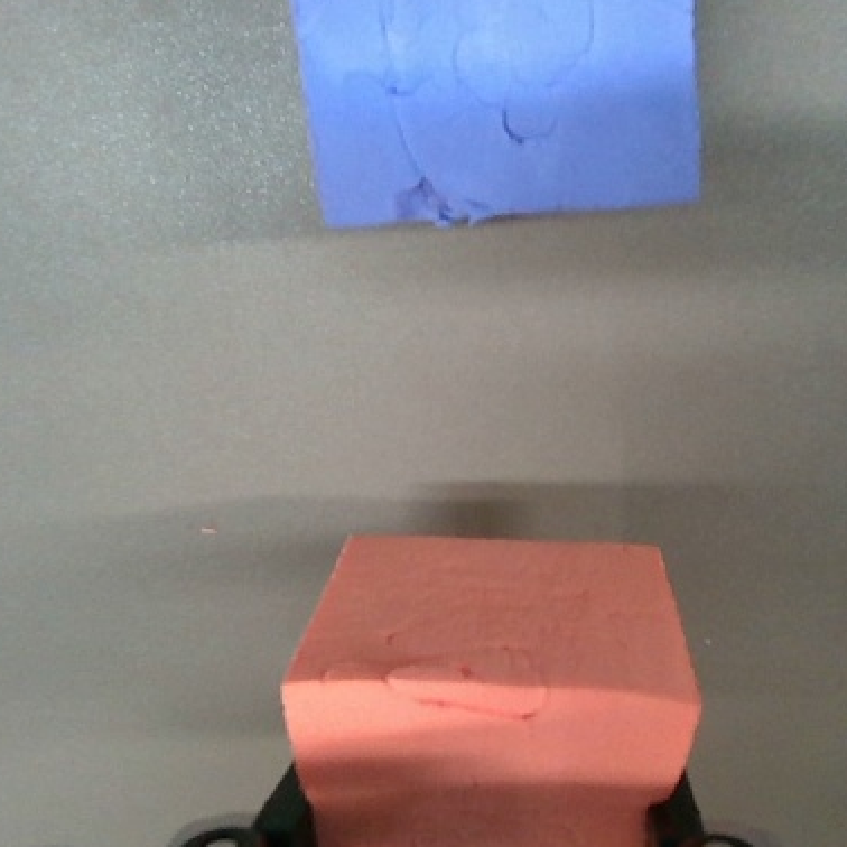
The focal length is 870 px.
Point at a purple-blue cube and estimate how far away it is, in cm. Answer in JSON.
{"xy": [491, 70], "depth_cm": 13.3}
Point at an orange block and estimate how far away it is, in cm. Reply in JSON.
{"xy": [496, 684], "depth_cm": 12.2}
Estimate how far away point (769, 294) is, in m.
0.205
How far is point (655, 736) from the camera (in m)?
0.125
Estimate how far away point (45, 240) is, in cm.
19.2
